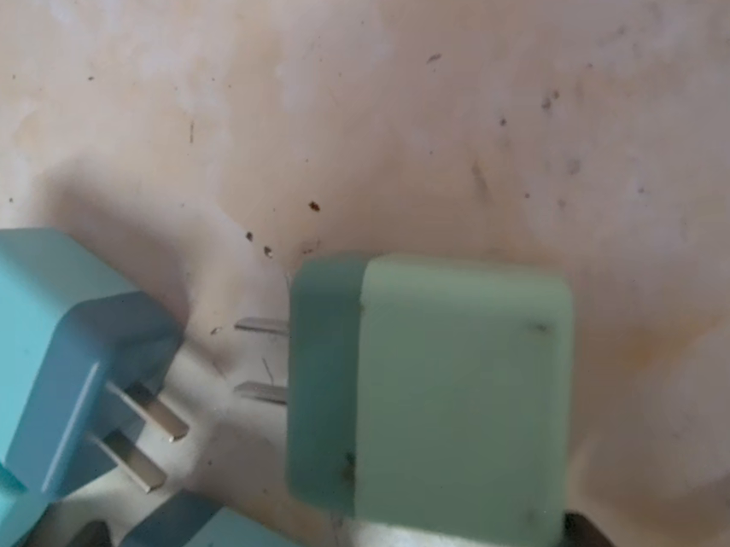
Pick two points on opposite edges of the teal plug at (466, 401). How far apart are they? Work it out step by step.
Real size ≈ 4.4 cm
Opposite edges: (289, 383), (568, 412)
Size in pixels = √((568 - 289)² + (412 - 383)²) = 281 px
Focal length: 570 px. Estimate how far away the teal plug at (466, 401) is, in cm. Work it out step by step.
Depth = focal length · real size / size in pixels = 570 · 4.4 / 281 = 8.9 cm
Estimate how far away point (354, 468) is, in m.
0.09
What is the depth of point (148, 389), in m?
0.13
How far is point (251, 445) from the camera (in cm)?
13.2
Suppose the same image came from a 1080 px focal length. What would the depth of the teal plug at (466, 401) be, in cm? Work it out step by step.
Depth = focal length · real size / size in pixels = 1080 · 4.4 / 281 = 16.9 cm
